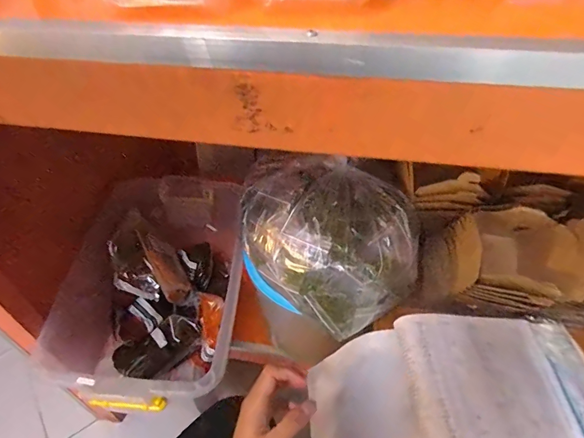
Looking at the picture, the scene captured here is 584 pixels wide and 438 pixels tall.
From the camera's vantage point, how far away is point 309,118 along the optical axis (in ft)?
0.68

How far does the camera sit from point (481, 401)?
442 millimetres

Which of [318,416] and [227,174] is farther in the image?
[227,174]

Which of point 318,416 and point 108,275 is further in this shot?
point 108,275

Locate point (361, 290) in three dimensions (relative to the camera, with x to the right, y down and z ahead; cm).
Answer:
(8.8, 9.2, 50.9)

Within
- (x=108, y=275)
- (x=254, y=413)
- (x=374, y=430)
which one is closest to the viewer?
(x=254, y=413)

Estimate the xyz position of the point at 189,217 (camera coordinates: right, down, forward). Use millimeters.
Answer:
(-222, -3, 820)

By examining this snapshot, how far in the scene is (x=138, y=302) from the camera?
728mm

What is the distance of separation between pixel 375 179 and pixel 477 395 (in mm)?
295

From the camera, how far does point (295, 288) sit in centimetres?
52.5

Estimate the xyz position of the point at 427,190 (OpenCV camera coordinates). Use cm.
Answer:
(18.4, -3.9, 55.0)

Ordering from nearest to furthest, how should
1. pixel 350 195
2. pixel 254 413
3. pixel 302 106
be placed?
pixel 302 106 < pixel 254 413 < pixel 350 195

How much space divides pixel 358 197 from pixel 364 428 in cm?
29.3

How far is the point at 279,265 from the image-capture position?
1.732ft

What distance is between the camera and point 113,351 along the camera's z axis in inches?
26.00

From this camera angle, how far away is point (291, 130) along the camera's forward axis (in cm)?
21.6

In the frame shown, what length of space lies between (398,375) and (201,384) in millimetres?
256

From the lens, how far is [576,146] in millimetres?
212

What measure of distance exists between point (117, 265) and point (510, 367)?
0.65 m

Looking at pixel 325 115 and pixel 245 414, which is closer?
pixel 325 115

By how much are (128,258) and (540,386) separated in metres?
0.68

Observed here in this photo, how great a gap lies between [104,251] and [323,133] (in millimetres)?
618

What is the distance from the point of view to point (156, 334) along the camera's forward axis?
2.199 feet
